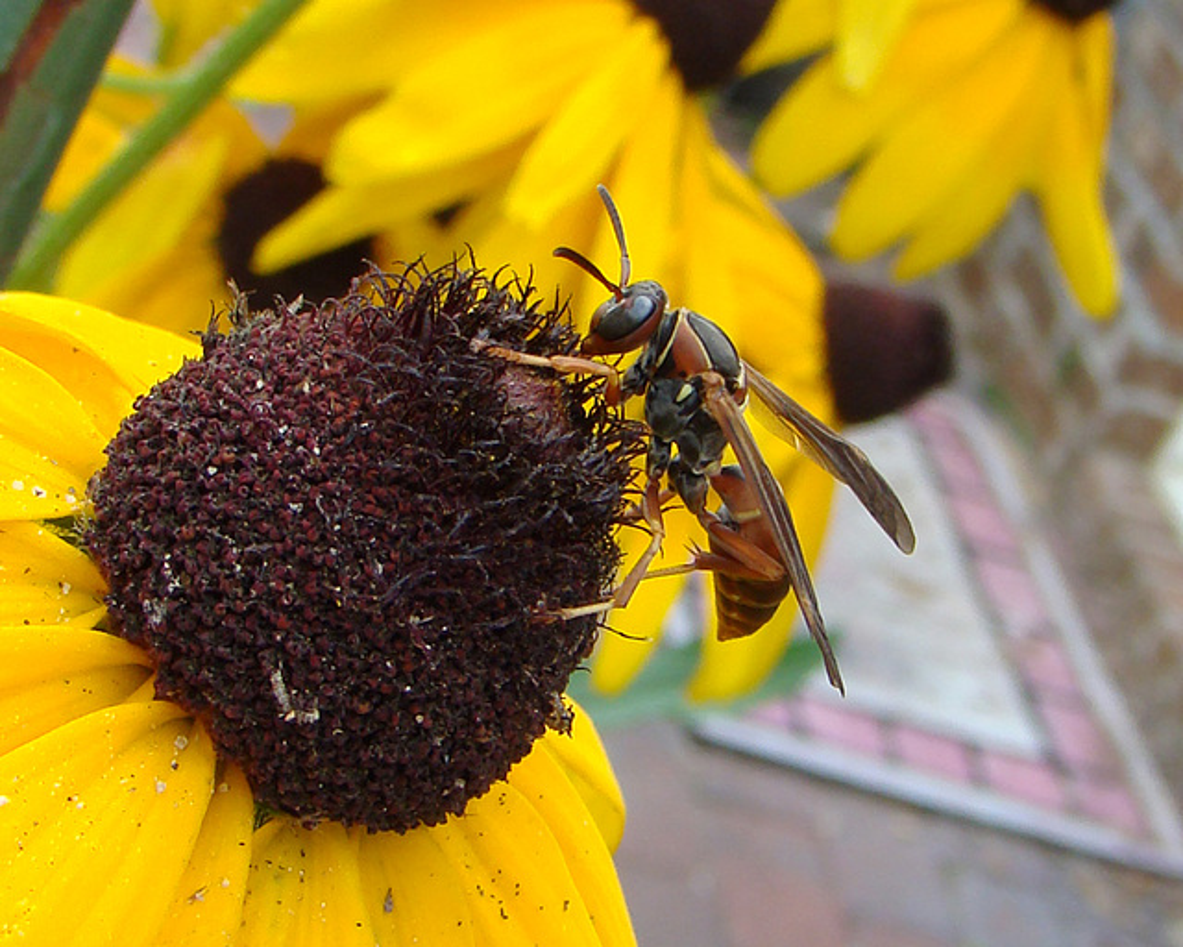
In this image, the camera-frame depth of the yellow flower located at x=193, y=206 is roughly 229 millimetres.
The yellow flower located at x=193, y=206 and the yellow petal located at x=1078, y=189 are 101 millimetres apart.
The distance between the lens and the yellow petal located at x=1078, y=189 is 248 millimetres.
